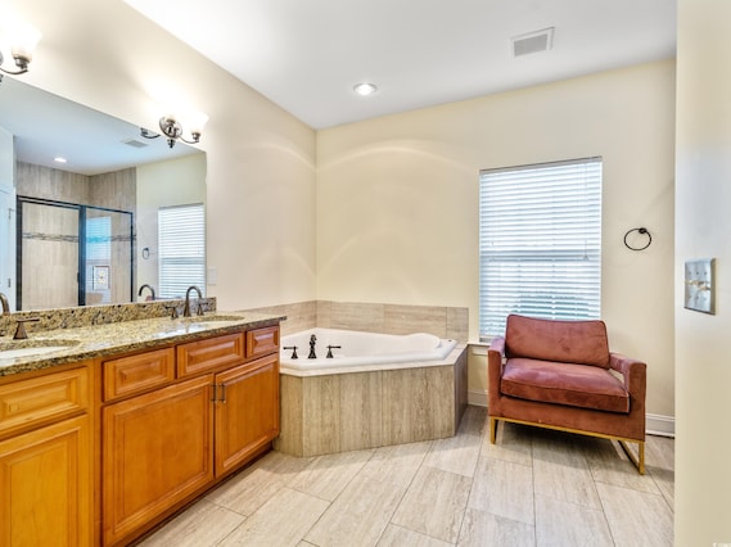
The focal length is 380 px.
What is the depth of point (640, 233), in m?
2.760
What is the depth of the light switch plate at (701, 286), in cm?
76.1
